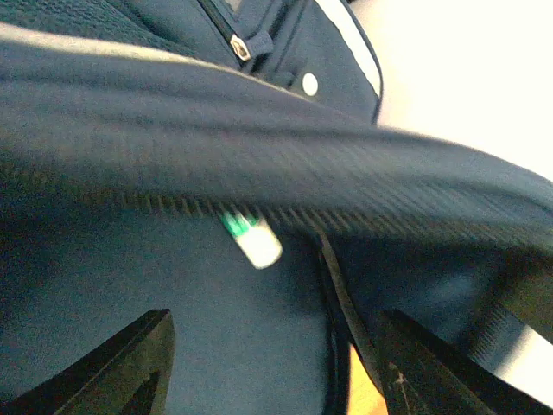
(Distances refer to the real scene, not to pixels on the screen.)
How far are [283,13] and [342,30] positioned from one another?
0.198ft

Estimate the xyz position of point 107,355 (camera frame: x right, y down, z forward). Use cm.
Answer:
(-3.3, 2.9, 6.6)

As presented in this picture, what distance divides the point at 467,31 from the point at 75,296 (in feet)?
2.045

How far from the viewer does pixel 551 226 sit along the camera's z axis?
0.265 feet

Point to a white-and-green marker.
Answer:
(251,241)

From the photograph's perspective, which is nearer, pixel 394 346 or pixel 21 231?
pixel 394 346

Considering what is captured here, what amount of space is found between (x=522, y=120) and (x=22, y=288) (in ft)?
1.896

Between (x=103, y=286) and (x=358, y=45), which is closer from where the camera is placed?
(x=103, y=286)

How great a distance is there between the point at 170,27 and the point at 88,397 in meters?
0.168

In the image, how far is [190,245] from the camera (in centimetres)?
17.4

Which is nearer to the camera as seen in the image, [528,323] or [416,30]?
[528,323]

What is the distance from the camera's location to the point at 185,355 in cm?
16.4

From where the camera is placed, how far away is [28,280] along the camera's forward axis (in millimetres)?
126

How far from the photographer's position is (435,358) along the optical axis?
6.7 cm

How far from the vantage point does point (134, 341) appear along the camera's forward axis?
7.4cm

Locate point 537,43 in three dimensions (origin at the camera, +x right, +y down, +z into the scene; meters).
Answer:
(0.363, -0.228, 0.461)

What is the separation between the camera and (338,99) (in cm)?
26.7

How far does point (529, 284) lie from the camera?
0.289 feet
